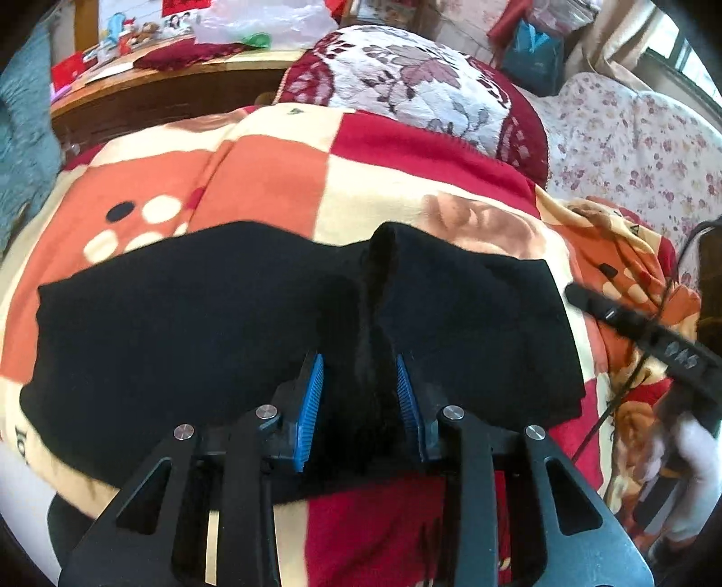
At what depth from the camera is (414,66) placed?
34.6 centimetres

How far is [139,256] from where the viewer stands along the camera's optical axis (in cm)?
13.7

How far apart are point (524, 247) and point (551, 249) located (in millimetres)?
58

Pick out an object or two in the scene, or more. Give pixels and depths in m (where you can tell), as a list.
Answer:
- cluttered wooden table (136, 90)
- floral pillow (406, 81): 0.342 m
- checked blanket (271, 158): 0.210 m
- black pants (202, 324): 0.127 m

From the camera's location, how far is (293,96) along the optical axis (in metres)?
0.34

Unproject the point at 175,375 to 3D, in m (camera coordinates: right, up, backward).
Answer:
(-0.091, -0.040, -0.113)

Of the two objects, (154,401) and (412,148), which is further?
(412,148)

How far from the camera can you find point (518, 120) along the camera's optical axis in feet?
1.24

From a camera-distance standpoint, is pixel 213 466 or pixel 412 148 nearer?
pixel 213 466

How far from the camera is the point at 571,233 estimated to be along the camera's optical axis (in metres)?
0.34

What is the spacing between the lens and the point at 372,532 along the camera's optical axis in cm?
11.2

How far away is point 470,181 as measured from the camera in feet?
1.01

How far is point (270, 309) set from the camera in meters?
0.14

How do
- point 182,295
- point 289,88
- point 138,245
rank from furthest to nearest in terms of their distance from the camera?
point 289,88
point 138,245
point 182,295

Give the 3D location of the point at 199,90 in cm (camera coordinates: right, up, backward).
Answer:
(-38.1, 49.3, -45.0)

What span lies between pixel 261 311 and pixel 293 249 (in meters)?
0.04

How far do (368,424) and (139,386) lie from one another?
0.12 metres
